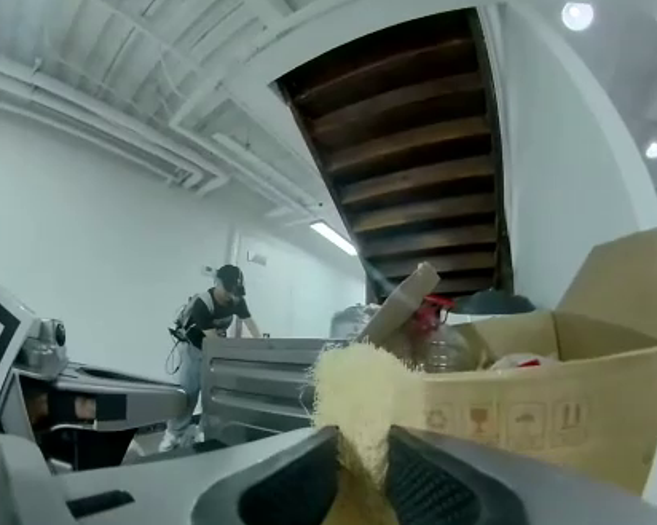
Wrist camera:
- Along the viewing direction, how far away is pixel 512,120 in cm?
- 119.4 centimeters
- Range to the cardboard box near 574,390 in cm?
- 17.0 centimeters
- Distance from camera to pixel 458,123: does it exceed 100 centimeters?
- yes
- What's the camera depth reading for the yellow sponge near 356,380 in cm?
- 9.9 centimeters
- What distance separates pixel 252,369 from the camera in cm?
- 62.8 centimeters
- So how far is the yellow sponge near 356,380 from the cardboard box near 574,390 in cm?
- 29.6 centimeters
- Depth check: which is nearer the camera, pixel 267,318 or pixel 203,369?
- pixel 203,369
